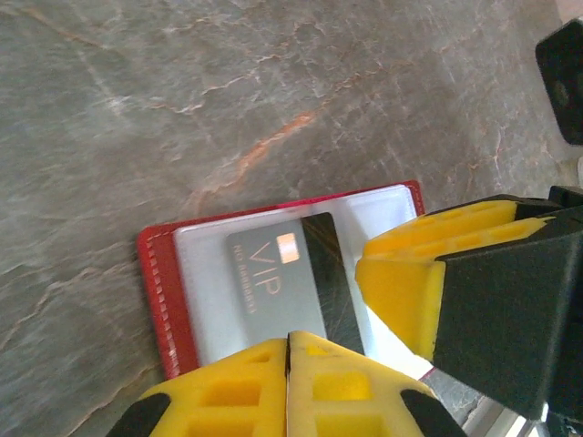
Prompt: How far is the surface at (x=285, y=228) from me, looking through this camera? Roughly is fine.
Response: Approximately 14 centimeters

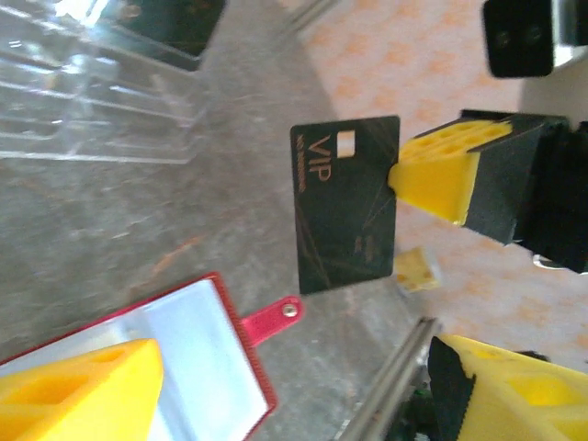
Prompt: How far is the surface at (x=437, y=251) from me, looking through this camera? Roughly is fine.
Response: Approximately 72 centimeters

